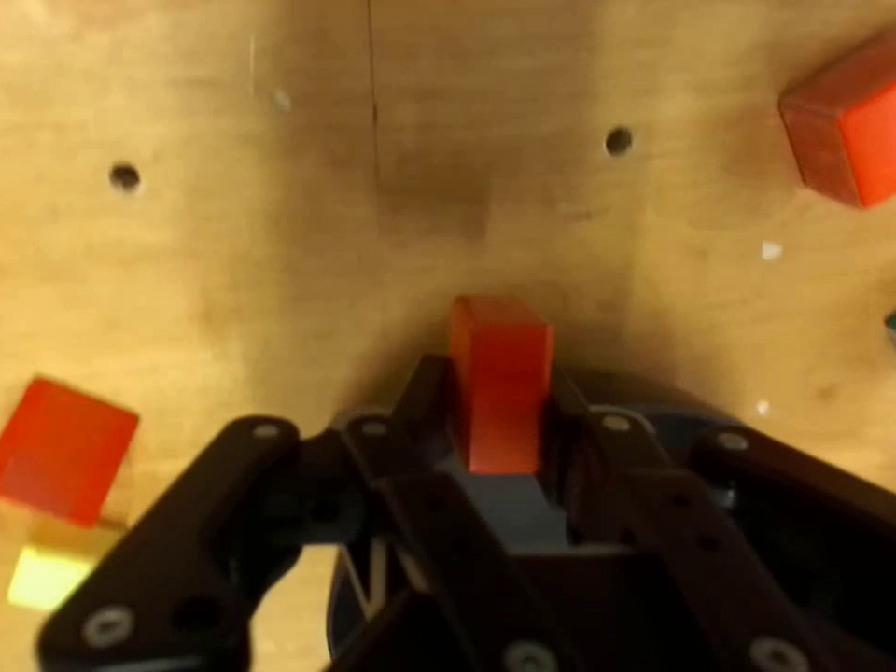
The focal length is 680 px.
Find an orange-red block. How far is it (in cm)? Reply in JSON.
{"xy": [870, 115], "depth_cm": 19.8}
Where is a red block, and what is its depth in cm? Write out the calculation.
Location: (57, 455)
Opposite edges: (33, 507), (80, 393)
Size in pixels = √((80 - 33)² + (507 - 393)²) = 123 px
True size ≈ 4.2 cm
Distance from the camera = focal length × true size / size in pixels = 680 × 4.2 / 123 = 23.2 cm
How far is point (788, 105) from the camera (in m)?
0.219
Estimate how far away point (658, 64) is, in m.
0.213
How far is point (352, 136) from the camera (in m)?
0.216
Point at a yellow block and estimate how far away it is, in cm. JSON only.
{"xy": [65, 549], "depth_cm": 25.7}
